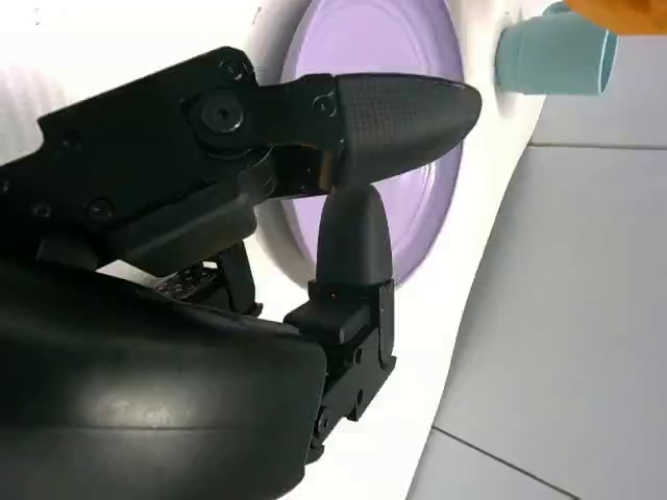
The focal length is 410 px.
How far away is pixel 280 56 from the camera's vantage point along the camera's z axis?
8.10 inches

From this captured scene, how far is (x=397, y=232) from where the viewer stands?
1.016 ft

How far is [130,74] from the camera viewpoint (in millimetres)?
152
